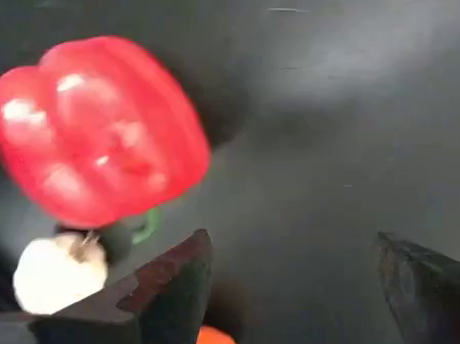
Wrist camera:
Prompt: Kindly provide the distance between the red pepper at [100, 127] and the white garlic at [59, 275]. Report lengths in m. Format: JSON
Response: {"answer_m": 0.103}

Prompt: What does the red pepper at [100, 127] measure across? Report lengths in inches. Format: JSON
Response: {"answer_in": 3.1}

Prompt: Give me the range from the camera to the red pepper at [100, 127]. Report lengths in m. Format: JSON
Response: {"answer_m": 0.125}

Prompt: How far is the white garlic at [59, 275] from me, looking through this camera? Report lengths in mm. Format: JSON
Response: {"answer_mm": 180}

